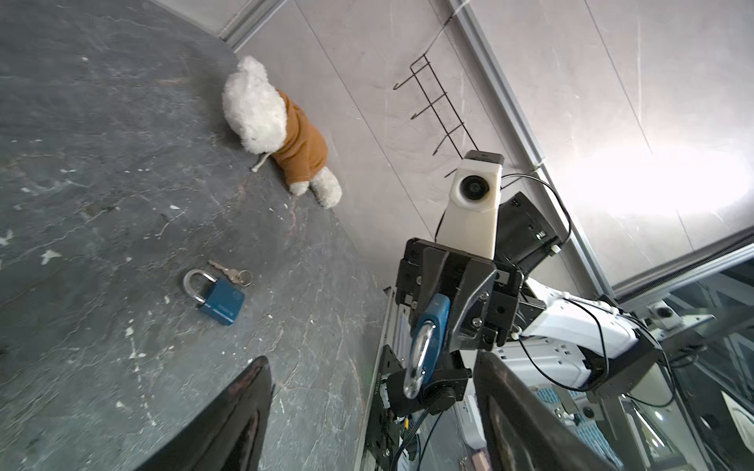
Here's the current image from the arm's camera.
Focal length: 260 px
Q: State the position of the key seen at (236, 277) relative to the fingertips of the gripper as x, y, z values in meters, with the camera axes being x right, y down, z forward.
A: (-0.168, 0.010, 0.224)
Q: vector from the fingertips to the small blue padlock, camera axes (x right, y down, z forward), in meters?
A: (-0.158, 0.025, 0.180)
